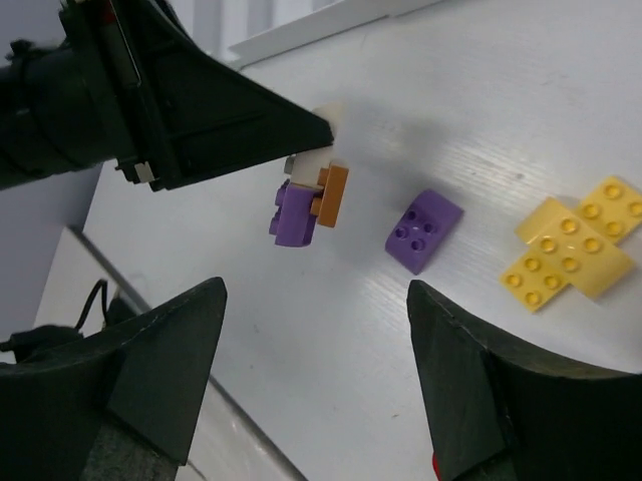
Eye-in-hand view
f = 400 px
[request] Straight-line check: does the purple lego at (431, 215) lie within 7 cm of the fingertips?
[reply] No
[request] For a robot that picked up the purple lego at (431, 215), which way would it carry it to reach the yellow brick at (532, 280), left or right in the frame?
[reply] Right
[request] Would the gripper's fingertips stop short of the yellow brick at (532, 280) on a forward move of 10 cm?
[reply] No
